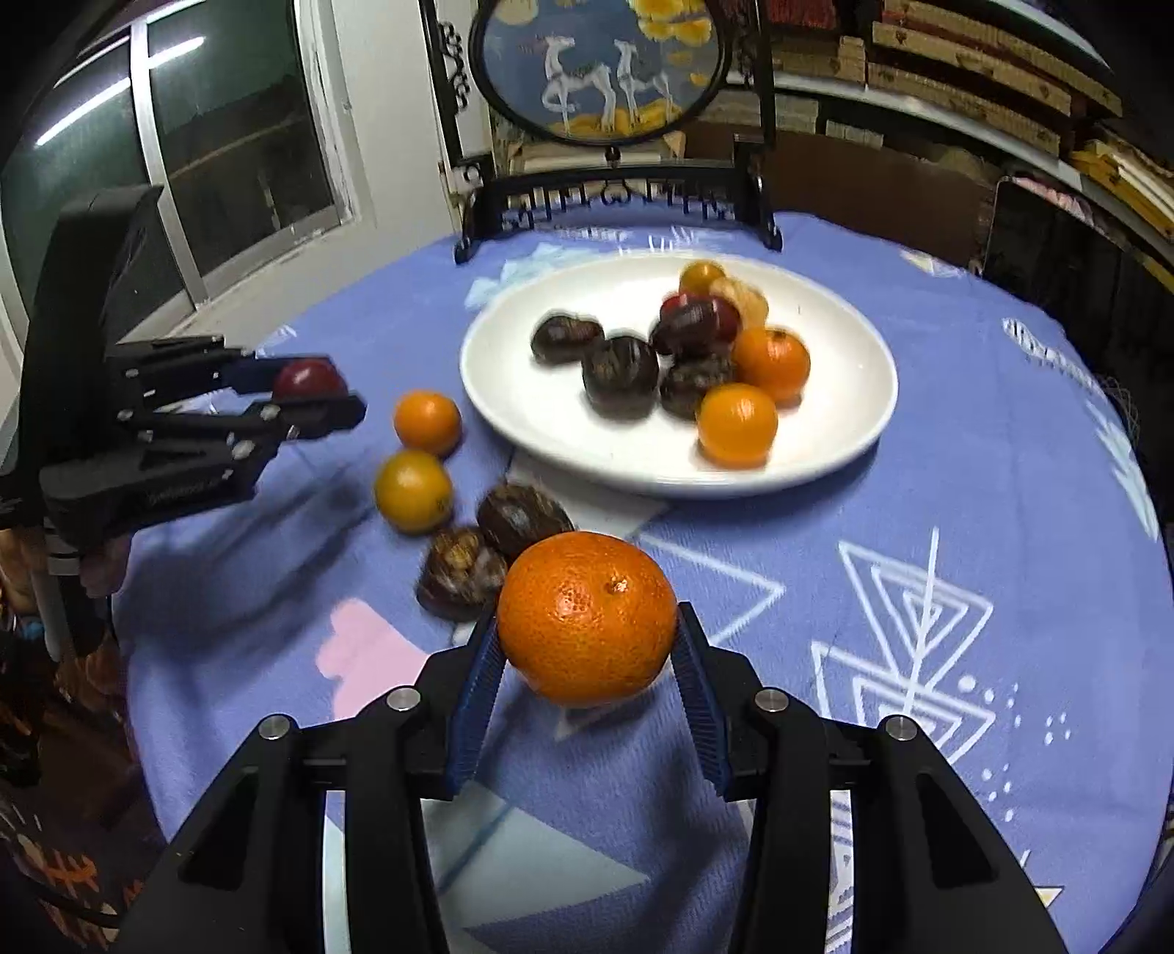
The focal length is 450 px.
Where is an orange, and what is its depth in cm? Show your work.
Position in the image: (585, 607)
Edges: (497, 619), (676, 619)
Size in the image = 676 − 497 = 179 px
Physical size ≈ 4.3 cm
Distance = focal length × physical size / size in the image = 450 × 4.3 / 179 = 10.8 cm
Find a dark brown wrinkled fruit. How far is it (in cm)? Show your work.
Position in the image: (515, 514)
Edges: (484, 534), (552, 498)
Size in the image = √((552 − 484)² + (534 − 498)²) = 77 px
Physical size ≈ 2.9 cm
Distance = focal length × physical size / size in the image = 450 × 2.9 / 77 = 16.9 cm
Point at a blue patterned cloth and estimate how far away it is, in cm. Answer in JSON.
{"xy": [976, 577], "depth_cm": 14.9}
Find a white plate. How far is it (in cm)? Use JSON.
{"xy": [536, 405], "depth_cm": 24.4}
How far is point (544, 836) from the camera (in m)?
0.112
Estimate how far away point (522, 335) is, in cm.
28.4
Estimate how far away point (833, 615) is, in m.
0.153
